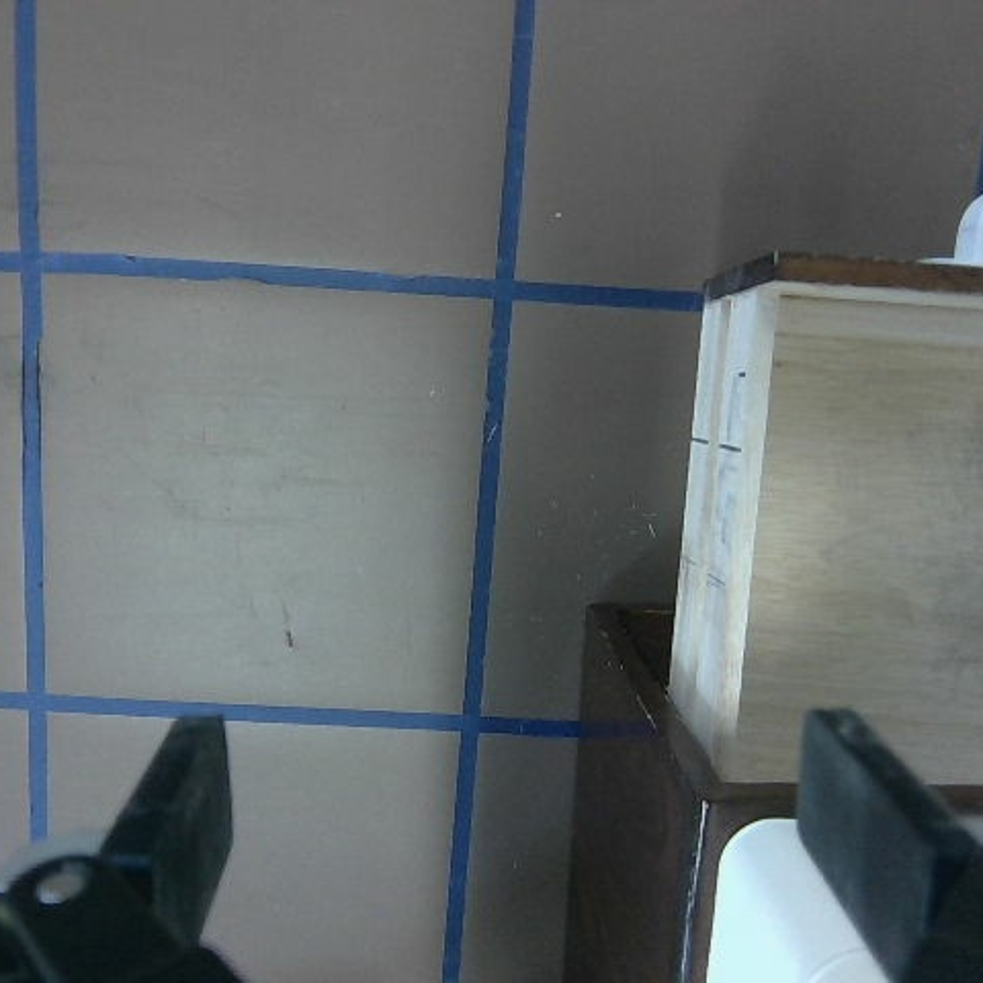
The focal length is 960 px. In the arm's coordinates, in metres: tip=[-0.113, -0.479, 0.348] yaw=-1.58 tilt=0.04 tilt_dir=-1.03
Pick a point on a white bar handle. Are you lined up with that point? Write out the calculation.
White bar handle: at (973, 250)
Going straight down, the gripper lands at: (458, 442)
Offset right in the picture ≈ 0.182 m
Offset up in the picture ≈ 0.086 m
Picture right, in the arm's axes = (cos(yaw), sin(yaw)) = (cos(-1.58), sin(-1.58)) = (-0.009, -1.000)
Picture up, in the arm's axes = (-sin(yaw), cos(yaw)) = (1.000, -0.009)
Move = offset right × picture right + offset up × picture up = 0.182 × (-0.009, -1.000) + 0.086 × (1.000, -0.009) = (0.084, -0.183) m
New position = tip + move = (-0.113, -0.479) + (0.084, -0.183) = (-0.029, -0.662) m
Length of the move = √(0.084² + (-0.183)²) = 0.201 m
Lined up (within 0.02 m)? 0.201 ≥ 0.02, so no
